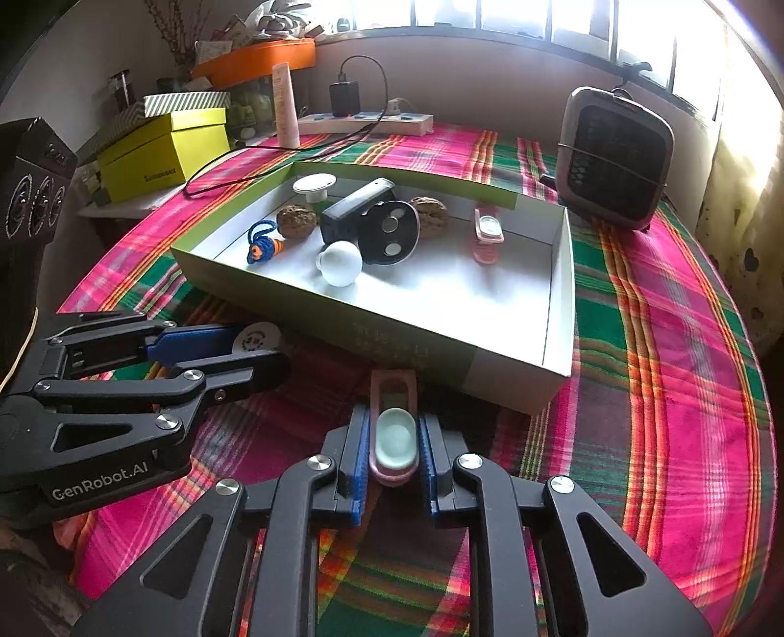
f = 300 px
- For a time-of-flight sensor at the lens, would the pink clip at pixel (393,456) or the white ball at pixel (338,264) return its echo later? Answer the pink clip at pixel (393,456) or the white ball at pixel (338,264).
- The white ball.
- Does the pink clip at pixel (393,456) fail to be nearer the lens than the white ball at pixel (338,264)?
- No.
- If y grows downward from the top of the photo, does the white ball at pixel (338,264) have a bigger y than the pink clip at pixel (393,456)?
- No.
